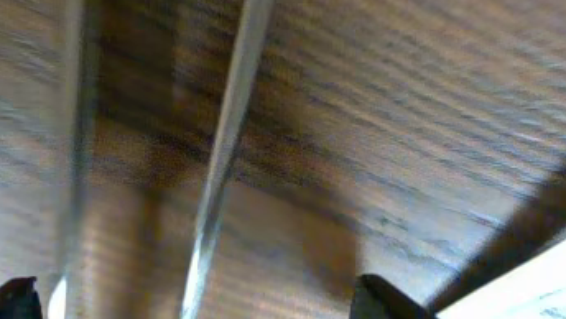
(1) What is the distance between the camera and pixel [99, 17] (millimetres)?
Solution: Roughly 89 millimetres
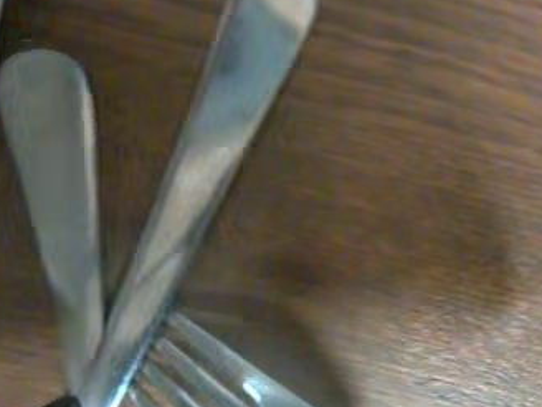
(2) What is the distance between the camera and the crossed cutlery at [98, 341] (millimetres)?
Solution: Roughly 122 millimetres
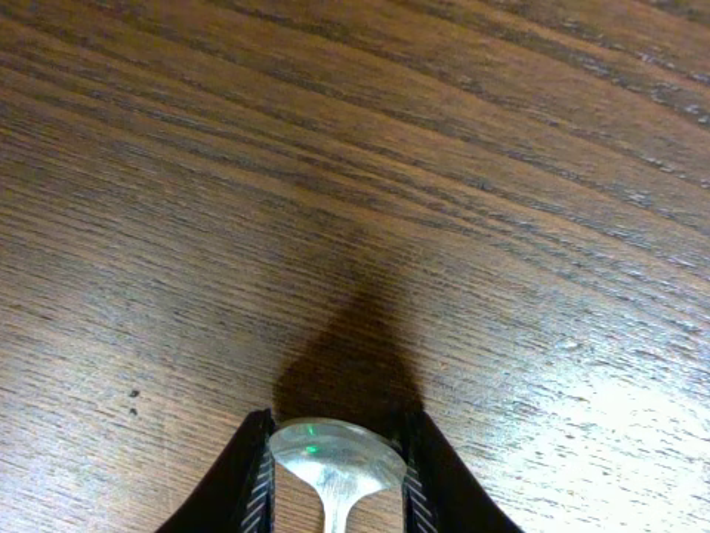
(3) What is the distance between the camera and pixel [167, 344] (millimetres)?
Solution: Roughly 96 millimetres
